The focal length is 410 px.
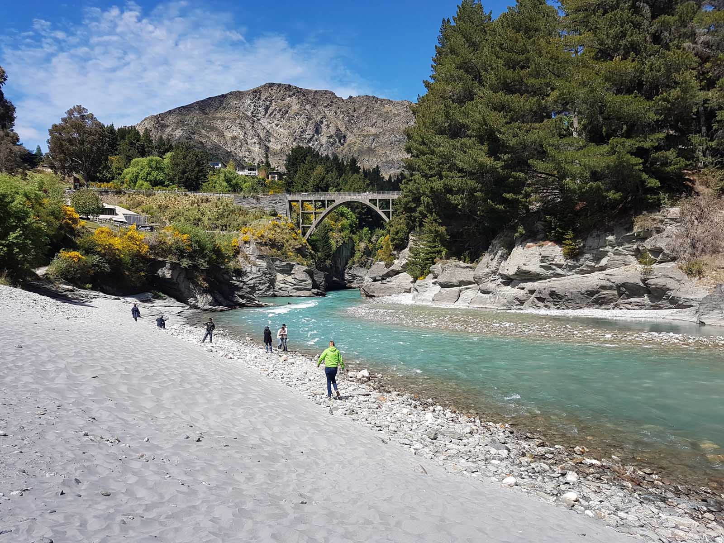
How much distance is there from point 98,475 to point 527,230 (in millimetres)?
32805

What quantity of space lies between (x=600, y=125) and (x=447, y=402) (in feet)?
82.0

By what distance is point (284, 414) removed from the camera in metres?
8.18

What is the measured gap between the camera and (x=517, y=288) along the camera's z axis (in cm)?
3028

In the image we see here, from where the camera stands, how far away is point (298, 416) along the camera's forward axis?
8344mm

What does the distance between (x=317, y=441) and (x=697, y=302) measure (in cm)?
2447

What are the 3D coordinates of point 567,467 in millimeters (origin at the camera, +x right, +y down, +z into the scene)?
(3692, 3513, 7316)

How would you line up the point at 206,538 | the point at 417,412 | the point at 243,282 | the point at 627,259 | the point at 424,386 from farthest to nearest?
the point at 243,282 > the point at 627,259 > the point at 424,386 > the point at 417,412 > the point at 206,538

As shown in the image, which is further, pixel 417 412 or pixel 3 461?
pixel 417 412

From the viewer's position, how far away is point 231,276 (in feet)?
159

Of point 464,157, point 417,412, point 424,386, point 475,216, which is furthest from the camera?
point 475,216

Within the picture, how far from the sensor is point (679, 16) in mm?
25281

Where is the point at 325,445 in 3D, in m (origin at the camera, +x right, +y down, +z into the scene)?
(-0.62, 2.97, 6.95)

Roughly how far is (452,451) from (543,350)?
1044cm

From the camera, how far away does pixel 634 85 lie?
87.6 feet

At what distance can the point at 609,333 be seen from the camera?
19.5m

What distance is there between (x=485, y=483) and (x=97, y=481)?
5412 millimetres

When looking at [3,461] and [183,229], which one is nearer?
[3,461]

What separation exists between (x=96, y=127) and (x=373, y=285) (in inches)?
1899

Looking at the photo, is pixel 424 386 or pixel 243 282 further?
pixel 243 282

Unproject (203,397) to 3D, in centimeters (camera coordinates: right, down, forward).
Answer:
(-312, 247, 802)

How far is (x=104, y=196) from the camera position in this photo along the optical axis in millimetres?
64188

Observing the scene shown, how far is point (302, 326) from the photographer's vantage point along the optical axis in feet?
86.9
